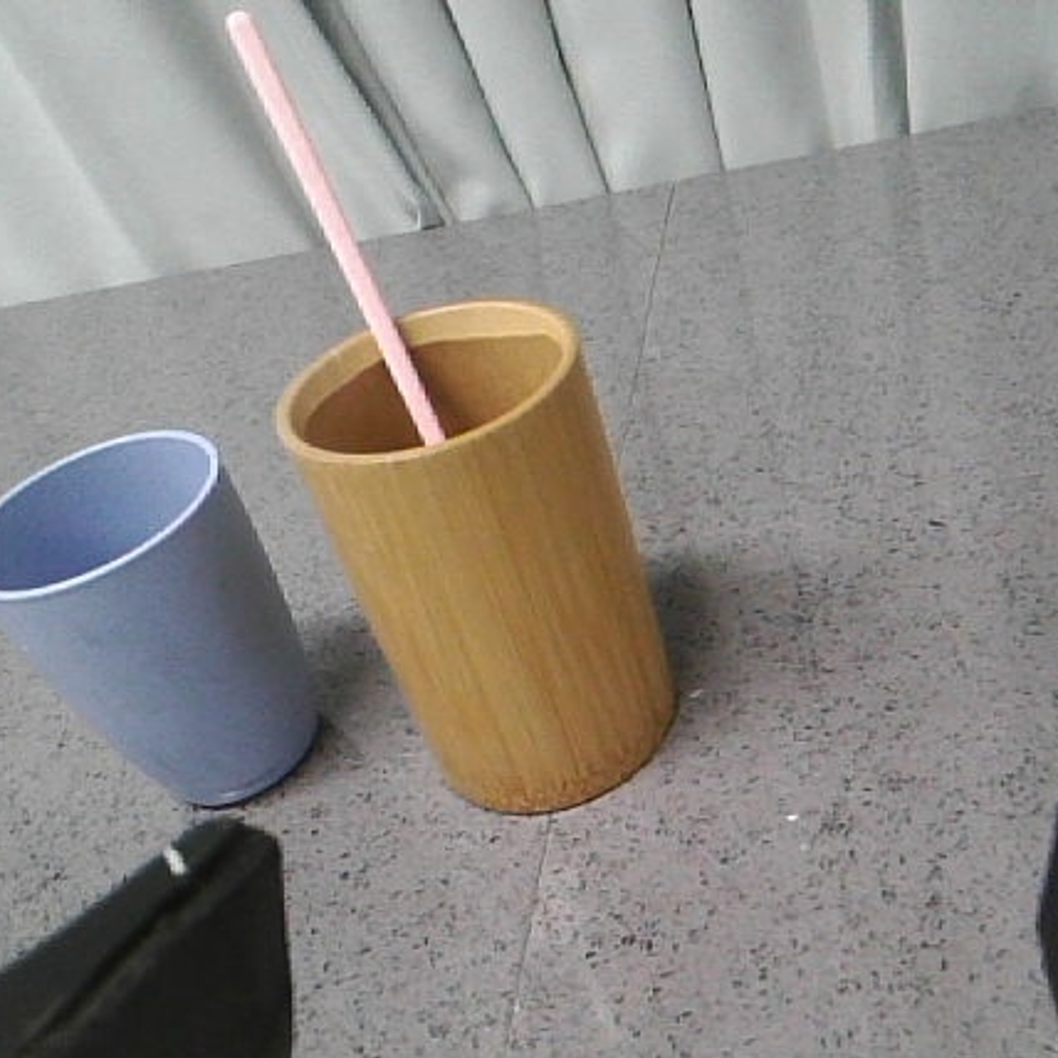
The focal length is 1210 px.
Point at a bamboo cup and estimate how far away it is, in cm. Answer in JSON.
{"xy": [483, 542], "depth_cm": 30.5}
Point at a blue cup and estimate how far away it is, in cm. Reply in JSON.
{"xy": [122, 567], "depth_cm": 33.1}
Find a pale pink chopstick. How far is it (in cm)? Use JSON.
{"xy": [275, 97], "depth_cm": 32.0}
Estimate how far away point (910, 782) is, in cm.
34.4
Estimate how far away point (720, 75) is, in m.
0.693
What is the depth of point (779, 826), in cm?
34.3
